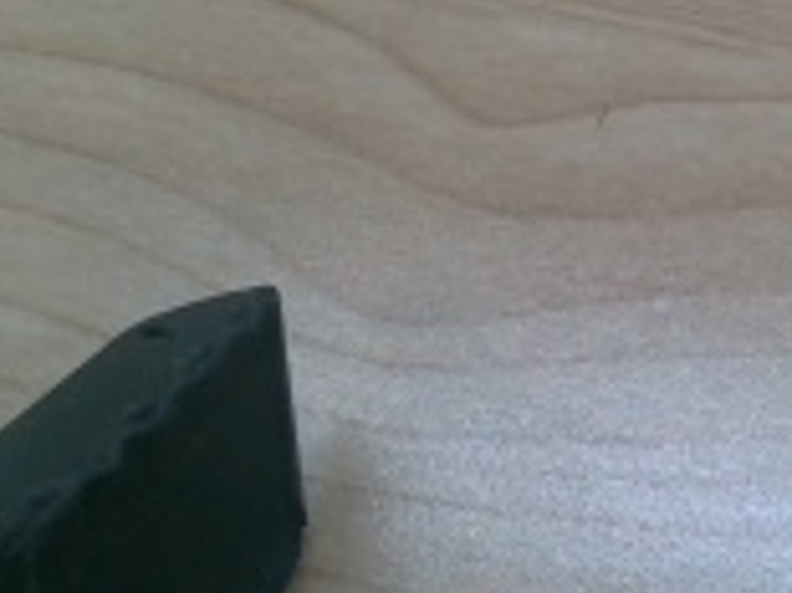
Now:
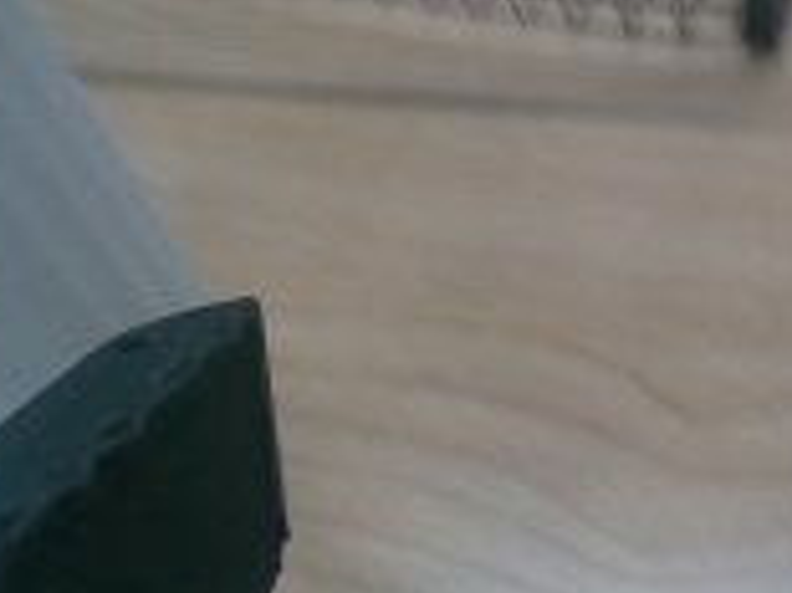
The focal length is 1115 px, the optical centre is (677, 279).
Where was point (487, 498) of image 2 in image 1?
[139, 228]
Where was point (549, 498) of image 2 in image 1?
[237, 231]
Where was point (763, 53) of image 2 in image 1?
out of view
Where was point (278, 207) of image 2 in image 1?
out of view
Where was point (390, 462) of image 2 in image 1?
out of view
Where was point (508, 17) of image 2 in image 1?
out of view
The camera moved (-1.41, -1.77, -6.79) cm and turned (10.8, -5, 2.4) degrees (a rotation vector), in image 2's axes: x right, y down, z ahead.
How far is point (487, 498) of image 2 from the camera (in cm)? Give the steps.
In image 1: (139, 228)
Lens distortion: small
Corrected for the turn = (139, 228) rotated by (-10.8, 5, -2.4) degrees = (252, 457)
Parallax in x = 252 - 487 = -235 px
Pixels from centre = 252 - 677 = -425 px
Depth = (focal length · move right - pixels from centre · move ahead) / parallax = (1115 · (-1.41) - (-425) · (-6.79)) / (-235) = (-1572.15 - 2885.75) / (-235) = -4457.9 / (-235) = 19.0 cm
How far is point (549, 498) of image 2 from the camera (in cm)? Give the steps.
In image 1: (237, 231)
Lens distortion: small
Corrected for the turn = (237, 231) rotated by (-10.8, 5, -2.4) degrees = (345, 457)
Parallax in x = 345 - 549 = -204 px
Pixels from centre = 345 - 677 = -332 px
Depth = (focal length · move right - pixels from centre · move ahead) / parallax = (1115 · (-1.41) - (-332) · (-6.79)) / (-204) = (-1572.15 - 2254.28) / (-204) = -3826.43 / (-204) = 18.8 cm
